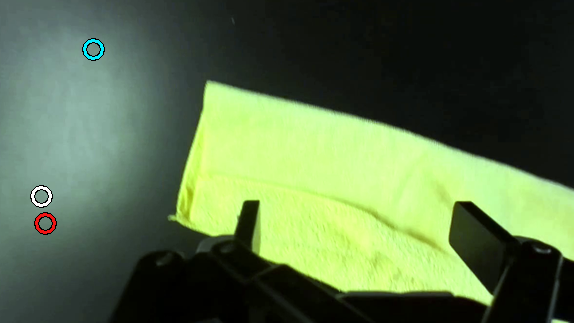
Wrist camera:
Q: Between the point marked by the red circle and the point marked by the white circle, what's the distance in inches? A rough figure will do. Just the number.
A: 1
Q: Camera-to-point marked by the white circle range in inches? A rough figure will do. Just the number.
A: 14
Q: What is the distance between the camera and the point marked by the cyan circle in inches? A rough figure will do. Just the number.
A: 13
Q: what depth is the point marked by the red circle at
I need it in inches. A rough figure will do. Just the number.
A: 14
